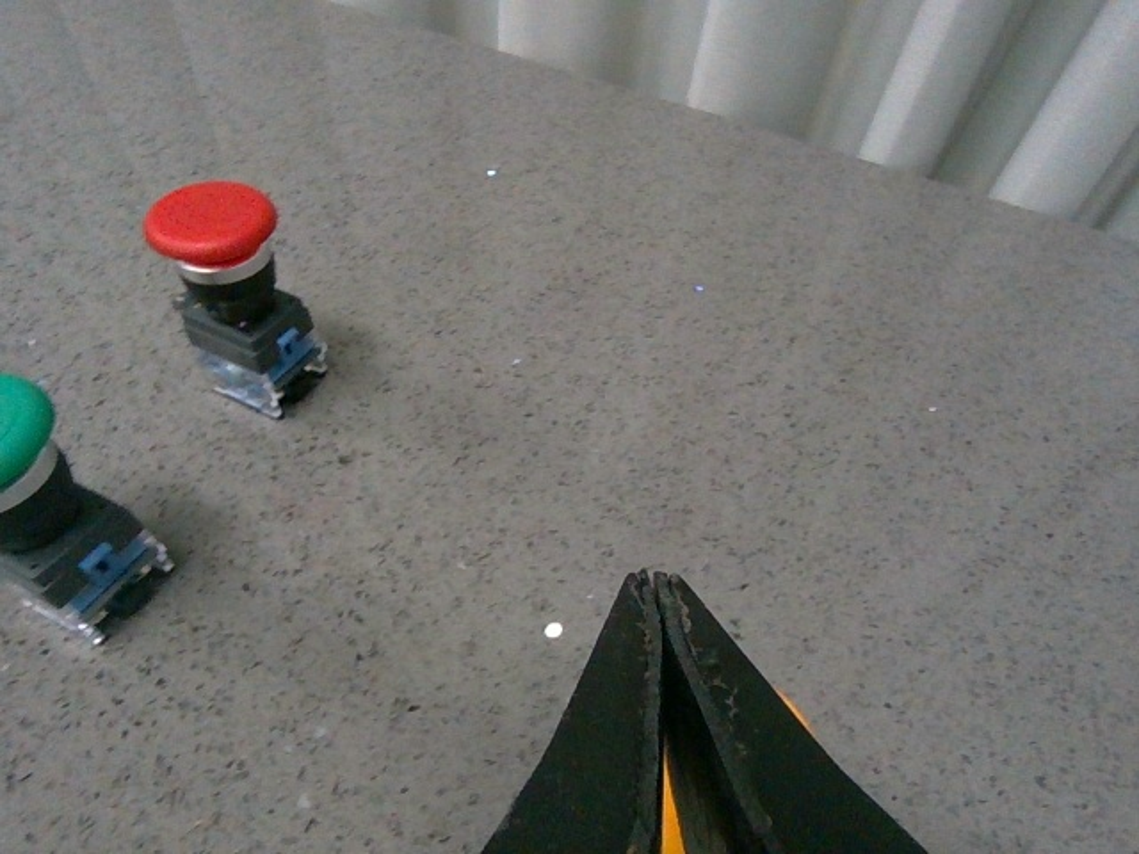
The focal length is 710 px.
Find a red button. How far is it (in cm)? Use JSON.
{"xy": [210, 223], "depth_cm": 20.9}
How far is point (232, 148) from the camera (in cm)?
37.7
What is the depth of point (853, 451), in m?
0.279
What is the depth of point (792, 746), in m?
0.066
